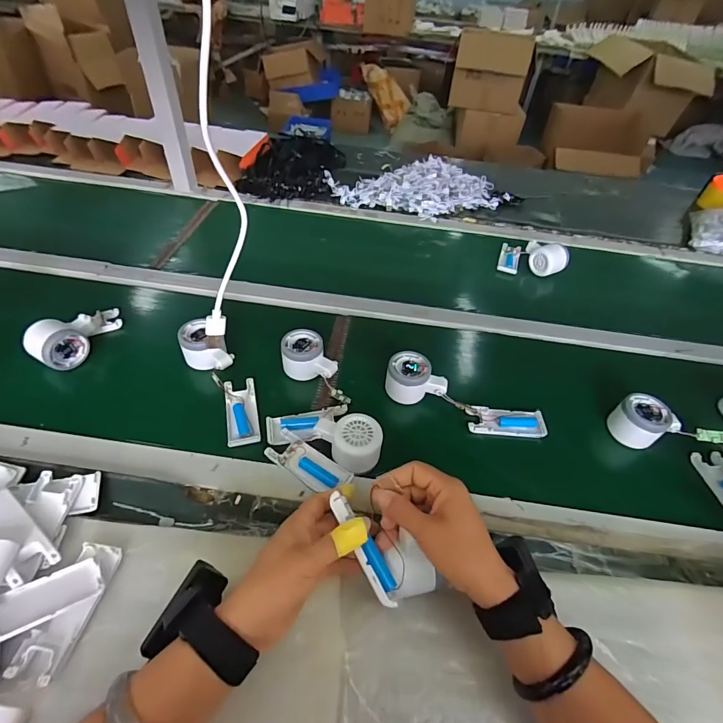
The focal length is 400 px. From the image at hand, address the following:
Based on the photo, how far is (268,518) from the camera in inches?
16.95

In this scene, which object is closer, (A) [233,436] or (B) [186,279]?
(A) [233,436]

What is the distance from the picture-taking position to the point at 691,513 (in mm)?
495

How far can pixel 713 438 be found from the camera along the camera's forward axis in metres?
0.509

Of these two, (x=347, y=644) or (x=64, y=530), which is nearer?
(x=347, y=644)

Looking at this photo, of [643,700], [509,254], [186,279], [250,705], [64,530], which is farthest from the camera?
[509,254]

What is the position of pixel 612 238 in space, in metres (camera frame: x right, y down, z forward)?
(0.594, -0.291, 0.940)

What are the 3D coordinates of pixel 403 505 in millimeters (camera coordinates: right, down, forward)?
(37, 125, 347)

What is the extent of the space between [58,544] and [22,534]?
0.032 metres

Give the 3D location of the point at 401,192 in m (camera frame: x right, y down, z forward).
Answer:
(0.095, -0.398, 0.938)

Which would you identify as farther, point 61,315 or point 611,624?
point 61,315

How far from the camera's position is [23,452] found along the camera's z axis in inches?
18.49

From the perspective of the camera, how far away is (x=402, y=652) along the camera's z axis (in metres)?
0.358

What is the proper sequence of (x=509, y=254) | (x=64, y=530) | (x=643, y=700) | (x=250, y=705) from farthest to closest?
1. (x=509, y=254)
2. (x=64, y=530)
3. (x=643, y=700)
4. (x=250, y=705)

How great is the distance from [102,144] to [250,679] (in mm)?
1186

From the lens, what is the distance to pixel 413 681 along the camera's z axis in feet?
1.133

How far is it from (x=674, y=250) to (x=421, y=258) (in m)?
0.630

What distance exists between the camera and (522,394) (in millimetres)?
651

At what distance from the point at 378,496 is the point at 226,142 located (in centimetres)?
98.5

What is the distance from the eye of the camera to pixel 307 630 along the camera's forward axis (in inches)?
14.01

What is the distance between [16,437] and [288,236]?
0.633m

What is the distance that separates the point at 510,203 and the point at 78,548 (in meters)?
1.092

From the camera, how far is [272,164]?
102.2 centimetres
